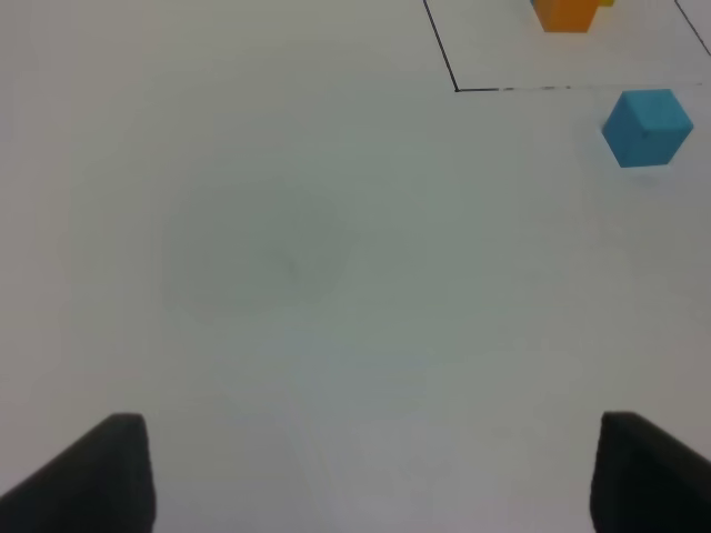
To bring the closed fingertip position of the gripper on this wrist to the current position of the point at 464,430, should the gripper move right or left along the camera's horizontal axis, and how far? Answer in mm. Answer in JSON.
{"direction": "right", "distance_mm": 53}

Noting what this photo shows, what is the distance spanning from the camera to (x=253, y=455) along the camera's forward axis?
34.7cm

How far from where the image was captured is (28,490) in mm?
92

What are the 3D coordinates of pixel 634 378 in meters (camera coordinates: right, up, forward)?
(0.160, -0.063, 0.398)

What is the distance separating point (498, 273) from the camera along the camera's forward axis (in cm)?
43.0

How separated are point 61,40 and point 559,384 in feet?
1.403

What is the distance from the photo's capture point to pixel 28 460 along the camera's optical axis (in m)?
0.333

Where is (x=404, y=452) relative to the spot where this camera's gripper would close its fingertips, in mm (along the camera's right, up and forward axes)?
(20, -66, 233)

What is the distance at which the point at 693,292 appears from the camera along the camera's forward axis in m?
0.438

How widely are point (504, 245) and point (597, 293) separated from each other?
0.212ft

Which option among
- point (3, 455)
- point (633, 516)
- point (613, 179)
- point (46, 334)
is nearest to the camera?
point (633, 516)

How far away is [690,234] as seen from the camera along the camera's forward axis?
0.466m

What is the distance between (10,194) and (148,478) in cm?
36.0

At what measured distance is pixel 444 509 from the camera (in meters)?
0.342

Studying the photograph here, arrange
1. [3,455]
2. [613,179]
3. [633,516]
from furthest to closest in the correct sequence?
1. [613,179]
2. [3,455]
3. [633,516]

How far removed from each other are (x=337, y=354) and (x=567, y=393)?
0.133m

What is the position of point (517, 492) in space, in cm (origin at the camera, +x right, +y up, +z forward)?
(8.1, -11.5, 35.1)

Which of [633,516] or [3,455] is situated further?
[3,455]

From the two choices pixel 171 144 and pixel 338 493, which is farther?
pixel 171 144

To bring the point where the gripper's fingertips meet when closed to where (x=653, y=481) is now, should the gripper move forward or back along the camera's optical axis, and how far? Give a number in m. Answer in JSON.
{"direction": "back", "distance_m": 0.022}

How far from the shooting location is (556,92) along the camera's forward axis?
53.6 cm

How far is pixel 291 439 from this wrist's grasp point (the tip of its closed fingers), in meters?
0.241

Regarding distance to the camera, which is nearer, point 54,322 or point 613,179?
point 54,322

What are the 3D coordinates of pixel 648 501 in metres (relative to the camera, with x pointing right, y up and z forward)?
(0.044, -0.035, 0.103)

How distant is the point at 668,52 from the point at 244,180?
38.6 cm

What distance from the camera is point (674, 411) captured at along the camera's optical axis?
38.8 cm

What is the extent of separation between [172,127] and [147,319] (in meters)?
0.153
